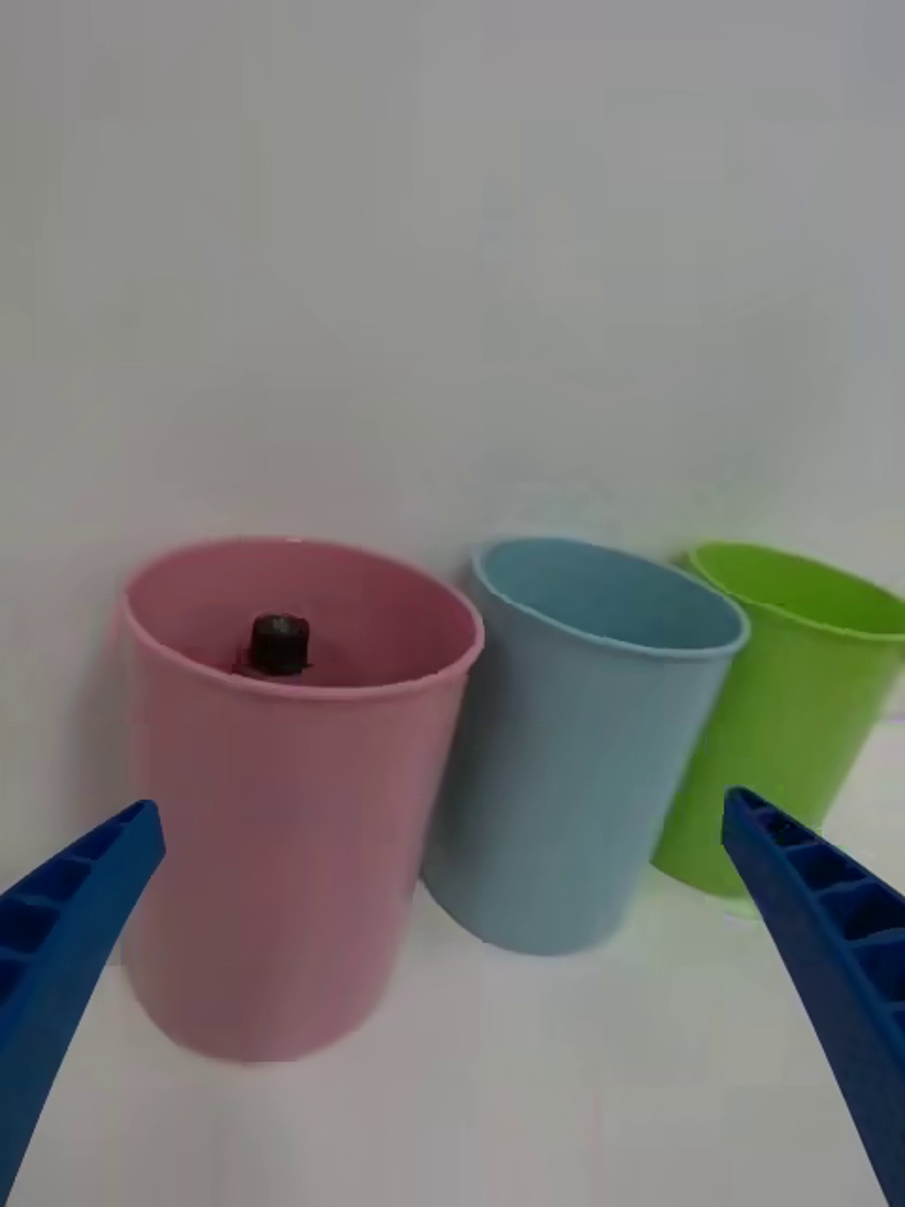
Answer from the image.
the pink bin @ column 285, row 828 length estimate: 26.6 cm
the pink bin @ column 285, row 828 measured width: 14.2 cm
